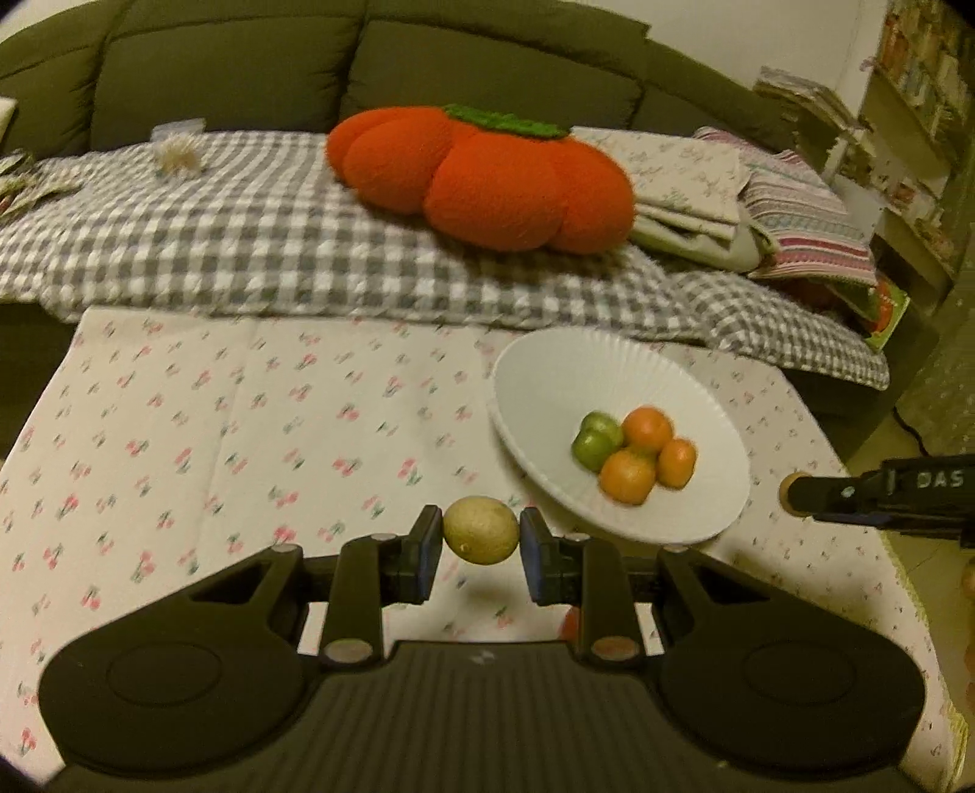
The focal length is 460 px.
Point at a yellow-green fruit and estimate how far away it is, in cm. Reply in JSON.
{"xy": [479, 524], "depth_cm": 14.4}
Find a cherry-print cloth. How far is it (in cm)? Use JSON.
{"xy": [181, 444], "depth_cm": 25.5}
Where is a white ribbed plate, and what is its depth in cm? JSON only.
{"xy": [556, 376], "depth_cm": 36.2}
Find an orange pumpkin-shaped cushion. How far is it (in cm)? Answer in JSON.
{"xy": [489, 188], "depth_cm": 36.5}
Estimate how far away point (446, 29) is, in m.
0.650
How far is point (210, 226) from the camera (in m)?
0.344
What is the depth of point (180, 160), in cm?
41.0
